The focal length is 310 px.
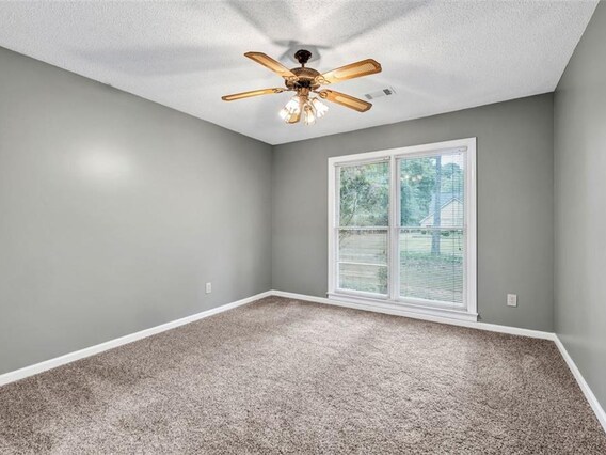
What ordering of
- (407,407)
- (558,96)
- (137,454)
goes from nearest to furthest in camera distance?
1. (137,454)
2. (407,407)
3. (558,96)

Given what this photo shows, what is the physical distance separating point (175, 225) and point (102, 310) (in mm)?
1144

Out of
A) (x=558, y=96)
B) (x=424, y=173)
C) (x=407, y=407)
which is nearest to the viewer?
(x=407, y=407)

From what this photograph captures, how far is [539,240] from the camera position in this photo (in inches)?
126

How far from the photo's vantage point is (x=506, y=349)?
2.91 metres

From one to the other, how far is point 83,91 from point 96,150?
0.52 metres

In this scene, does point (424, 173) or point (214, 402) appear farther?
point (424, 173)

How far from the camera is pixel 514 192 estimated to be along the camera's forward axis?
3319 mm

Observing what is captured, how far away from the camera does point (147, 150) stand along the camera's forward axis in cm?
336

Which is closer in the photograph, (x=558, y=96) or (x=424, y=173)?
(x=558, y=96)

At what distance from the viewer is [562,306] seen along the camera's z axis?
278 centimetres

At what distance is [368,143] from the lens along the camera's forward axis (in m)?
4.31

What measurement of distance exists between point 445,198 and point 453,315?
1.43 metres

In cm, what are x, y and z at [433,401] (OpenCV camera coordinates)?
(90, 119, 210)

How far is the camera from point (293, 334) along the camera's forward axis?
11.0ft

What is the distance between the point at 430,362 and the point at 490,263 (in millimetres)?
1498

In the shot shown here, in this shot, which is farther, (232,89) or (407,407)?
(232,89)

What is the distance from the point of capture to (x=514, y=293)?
333cm

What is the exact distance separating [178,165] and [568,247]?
4.00 m

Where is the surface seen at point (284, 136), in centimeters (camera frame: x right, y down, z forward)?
(-28, -138, 467)

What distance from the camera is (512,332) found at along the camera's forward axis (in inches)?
131

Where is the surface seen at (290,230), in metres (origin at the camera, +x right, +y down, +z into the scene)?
(-0.20, 0.04, 5.02)

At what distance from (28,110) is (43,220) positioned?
2.90ft
